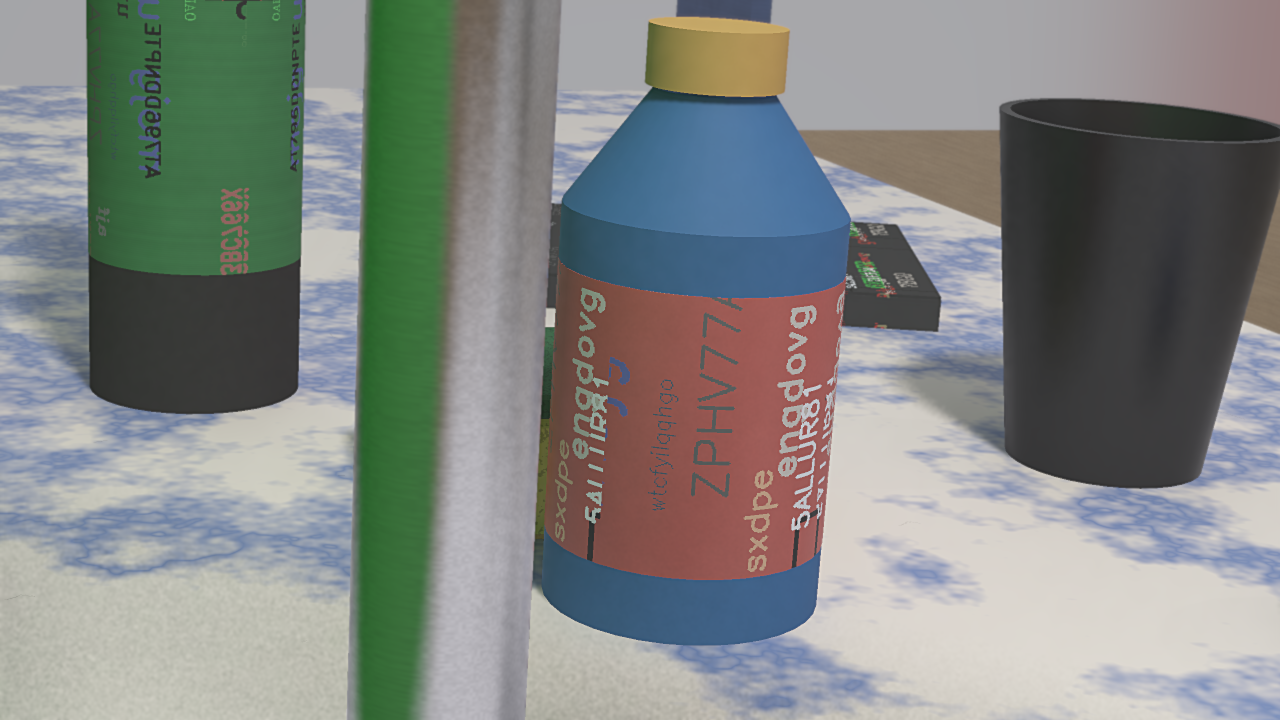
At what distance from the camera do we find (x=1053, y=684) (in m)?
0.426

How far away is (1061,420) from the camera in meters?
0.559

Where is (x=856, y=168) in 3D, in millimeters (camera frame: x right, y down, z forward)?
(542, -480, 5111)

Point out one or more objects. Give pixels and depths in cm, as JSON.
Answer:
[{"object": "bottle", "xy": [696, 354], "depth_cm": 41.8}]

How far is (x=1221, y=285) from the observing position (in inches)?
21.35

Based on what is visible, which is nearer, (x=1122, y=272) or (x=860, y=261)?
(x=1122, y=272)

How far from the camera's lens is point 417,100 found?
0.182m

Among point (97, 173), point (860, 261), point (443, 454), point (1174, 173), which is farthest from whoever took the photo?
point (860, 261)

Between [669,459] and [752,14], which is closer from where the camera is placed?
[669,459]

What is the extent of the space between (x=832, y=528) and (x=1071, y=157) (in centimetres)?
11.7

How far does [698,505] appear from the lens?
42.6 centimetres

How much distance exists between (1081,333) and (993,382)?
11.3 cm

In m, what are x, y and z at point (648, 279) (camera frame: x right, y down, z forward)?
(0.002, -0.016, 0.416)

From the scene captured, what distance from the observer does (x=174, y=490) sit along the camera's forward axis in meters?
0.509

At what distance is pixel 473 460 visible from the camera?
190mm

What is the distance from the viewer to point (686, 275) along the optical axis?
1.357 feet

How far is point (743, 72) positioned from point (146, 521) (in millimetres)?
183

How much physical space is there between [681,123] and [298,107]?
0.612 ft
